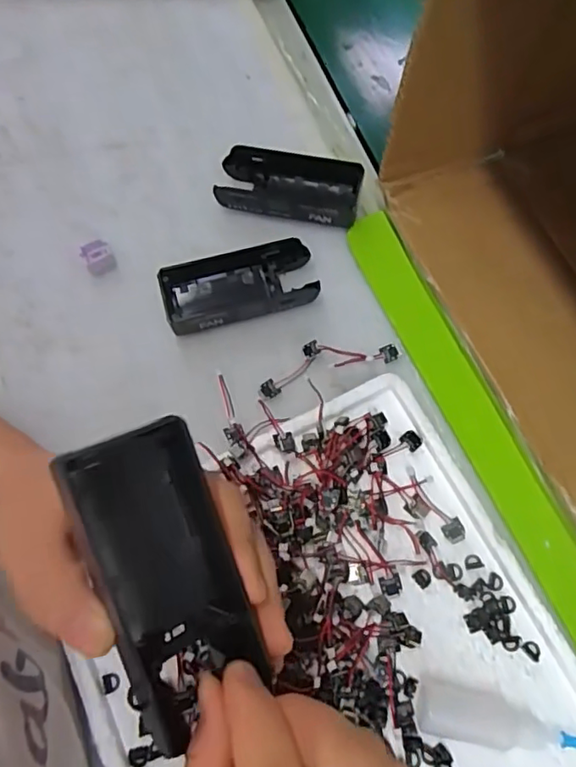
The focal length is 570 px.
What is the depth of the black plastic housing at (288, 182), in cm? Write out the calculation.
Endpoints: (213, 187), (356, 211)
Real size ≈ 11.1 cm
Size in pixels = √((356 − 213)² + (211 − 187)²) = 145 px
Depth = focal length × real size ÷ size in pixels = 570 × 11.1 ÷ 145 = 43.6 cm
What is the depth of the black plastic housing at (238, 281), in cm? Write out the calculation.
Endpoints: (166, 317), (319, 281)
Real size ≈ 11.2 cm
Size in pixels = √((319 − 166)² + (317 − 281)²) = 157 px
Depth = focal length × real size ÷ size in pixels = 570 × 11.2 ÷ 157 = 40.7 cm
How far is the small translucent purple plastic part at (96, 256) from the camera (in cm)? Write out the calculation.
Endpoints: (90, 242), (106, 274)
Real size ≈ 2.6 cm
Size in pixels = √((106 − 90)² + (274 − 242)²) = 36 px
Depth = focal length × real size ÷ size in pixels = 570 × 2.6 ÷ 36 = 41.2 cm
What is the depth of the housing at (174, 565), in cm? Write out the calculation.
Endpoints: (75, 451), (185, 754)
Real size ≈ 11.5 cm
Size in pixels = √((185 − 75)² + (754 − 451)²) = 322 px
Depth = focal length × real size ÷ size in pixels = 570 × 11.5 ÷ 322 = 20.4 cm
